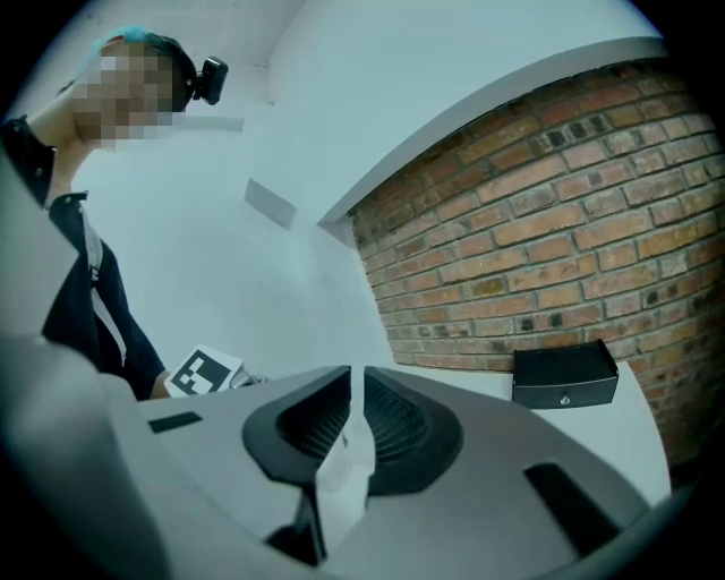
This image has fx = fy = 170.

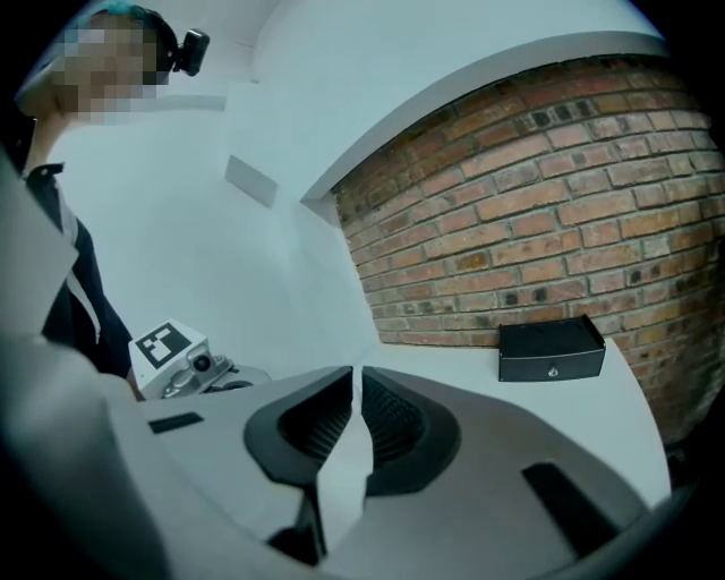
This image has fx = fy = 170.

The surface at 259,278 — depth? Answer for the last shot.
Around 23.2 in.
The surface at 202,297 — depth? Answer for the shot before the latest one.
Around 18.3 in.
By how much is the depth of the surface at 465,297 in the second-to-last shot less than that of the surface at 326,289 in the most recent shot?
6.6 in.
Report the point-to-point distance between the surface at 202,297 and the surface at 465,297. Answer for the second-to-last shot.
Around 33.4 in.
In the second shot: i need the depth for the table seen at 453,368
Around 16.6 in.
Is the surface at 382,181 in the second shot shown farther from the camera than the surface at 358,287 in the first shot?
No.
